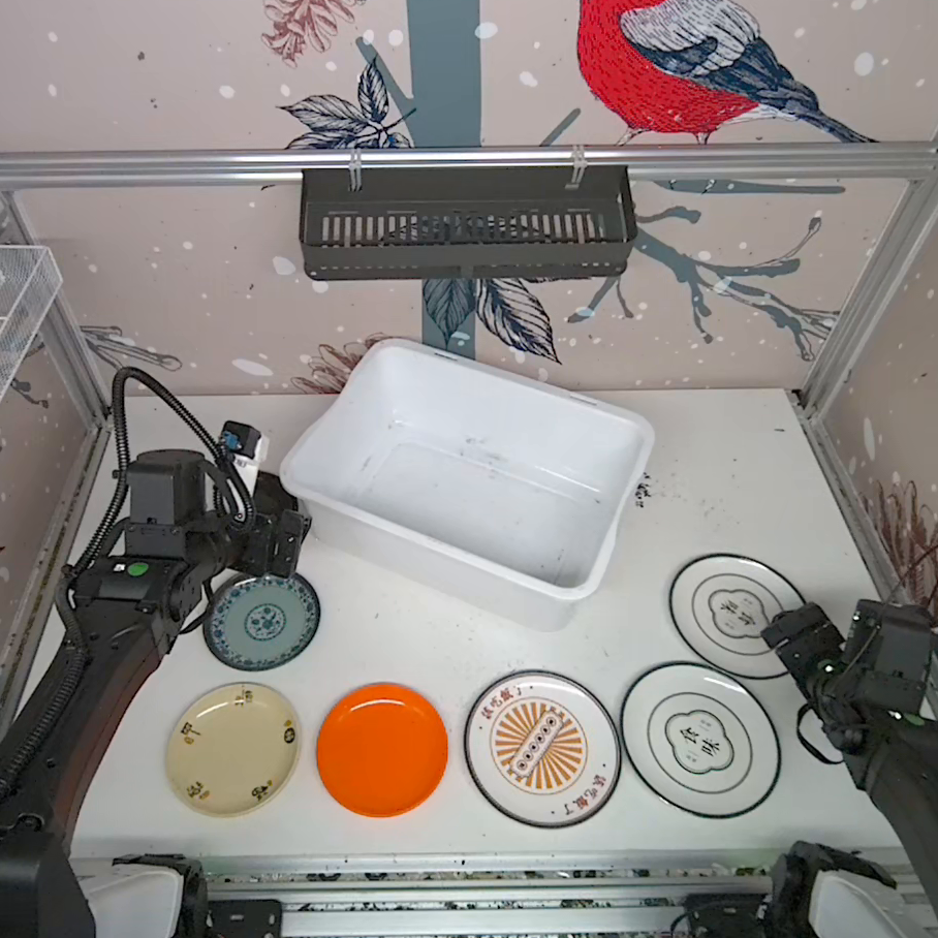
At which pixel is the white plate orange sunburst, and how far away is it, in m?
(541, 744), 0.870 m
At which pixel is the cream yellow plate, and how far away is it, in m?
(235, 743), 0.876 m
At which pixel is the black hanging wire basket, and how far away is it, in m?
(434, 223), 1.071 m
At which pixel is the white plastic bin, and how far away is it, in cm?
(497, 486), 112.8 cm
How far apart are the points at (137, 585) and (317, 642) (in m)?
0.415
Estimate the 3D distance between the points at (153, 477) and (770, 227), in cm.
89.0
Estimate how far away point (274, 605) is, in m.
0.997
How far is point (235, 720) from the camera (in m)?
0.895
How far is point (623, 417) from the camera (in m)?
1.020
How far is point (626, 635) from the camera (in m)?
0.960
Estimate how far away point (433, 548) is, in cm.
88.6
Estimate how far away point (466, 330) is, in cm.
118.3
